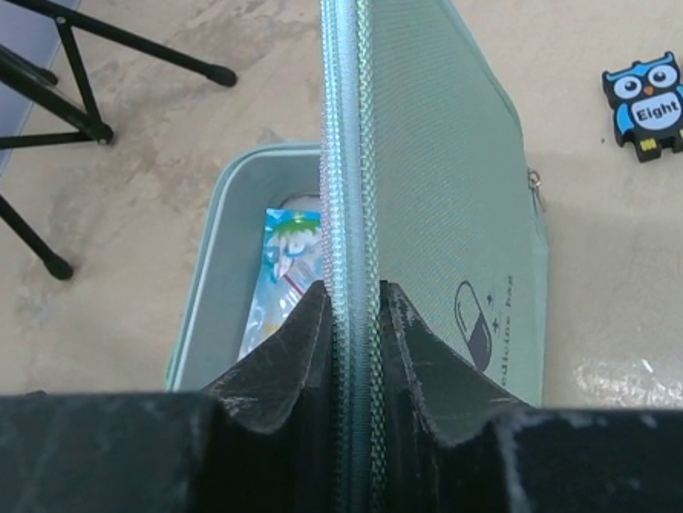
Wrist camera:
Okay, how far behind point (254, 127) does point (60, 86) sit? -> 14.5 centimeters
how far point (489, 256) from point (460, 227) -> 3.2 centimeters
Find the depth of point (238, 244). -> 45.0 centimeters
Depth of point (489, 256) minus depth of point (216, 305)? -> -22.7 centimeters
